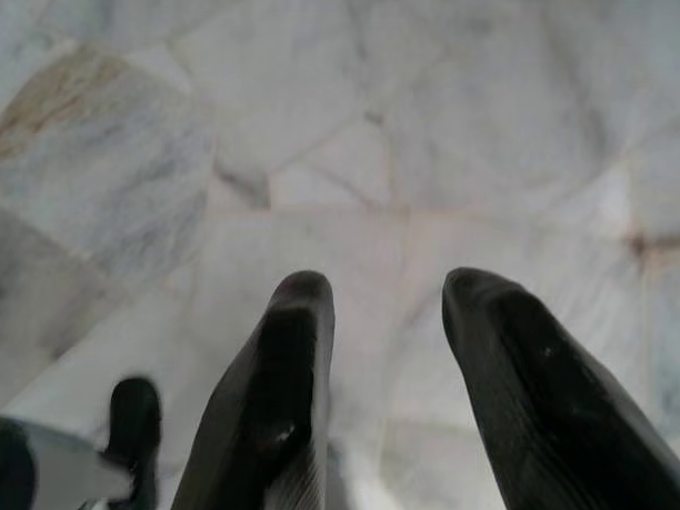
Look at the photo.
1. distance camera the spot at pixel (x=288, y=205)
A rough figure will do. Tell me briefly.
Looks like 72 centimetres.
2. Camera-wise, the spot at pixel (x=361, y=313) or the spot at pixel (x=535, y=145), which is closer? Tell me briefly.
The spot at pixel (x=361, y=313).
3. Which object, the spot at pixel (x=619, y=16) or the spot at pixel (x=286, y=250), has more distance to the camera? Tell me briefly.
Probably the spot at pixel (x=619, y=16).
